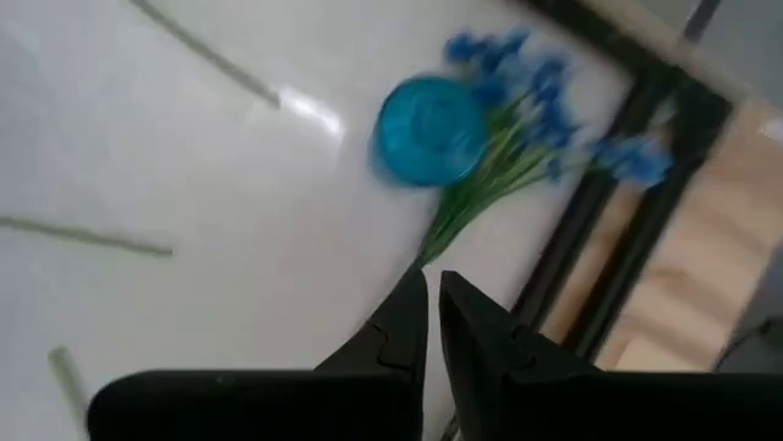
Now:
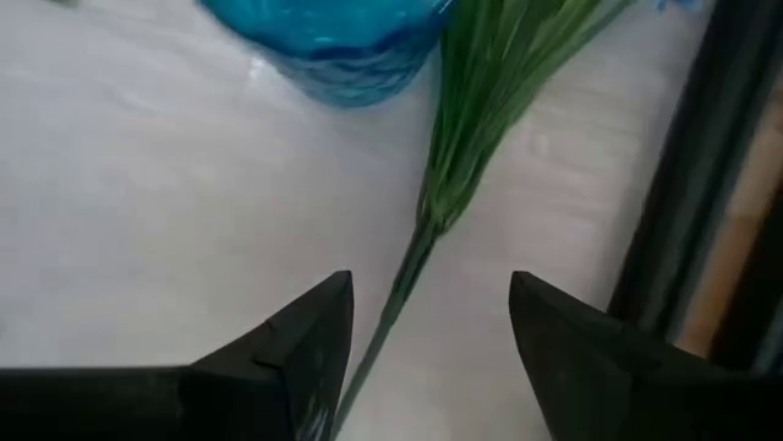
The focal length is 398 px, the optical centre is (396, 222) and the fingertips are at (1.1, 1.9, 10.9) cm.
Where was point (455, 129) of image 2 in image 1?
[442, 214]
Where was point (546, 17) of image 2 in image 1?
[498, 176]
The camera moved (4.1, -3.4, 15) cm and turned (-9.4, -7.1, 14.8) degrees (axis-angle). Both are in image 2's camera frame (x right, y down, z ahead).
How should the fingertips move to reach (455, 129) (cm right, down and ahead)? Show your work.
Match in image 1: (442, 214)
Lens distortion: small, but the point shifts too little to triangulate reliably
Depth by eye ≈ 14.3 cm
Right of the camera = (x - centre x) * depth / focal length = (455 - 396) * 14.3 / 398 = 2.1 cm
Down from the camera = (y - centre y) * depth / focal length = (129 - 222) * 14.3 / 398 = -3.3 cm
From the fingertips = (right, down, depth) - fingertips = (2.1, -3.3, 14.3) - (1.1, 1.9, 10.9) = (1.0, -5.2, 3.4) cm
Between the fingers? no
